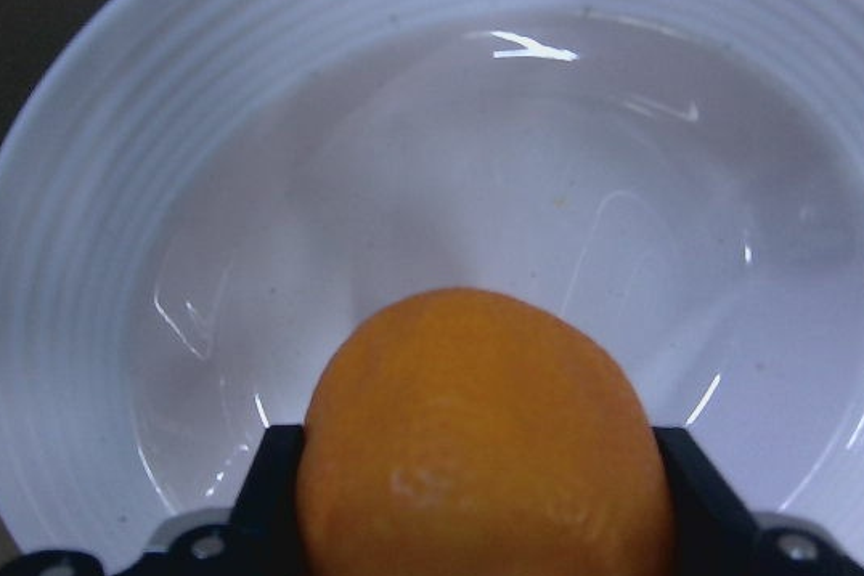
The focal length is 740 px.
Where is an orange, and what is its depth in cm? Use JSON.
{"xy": [480, 462], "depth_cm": 11.9}
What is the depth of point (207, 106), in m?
0.133
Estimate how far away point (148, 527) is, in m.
0.170
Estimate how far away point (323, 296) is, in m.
0.176
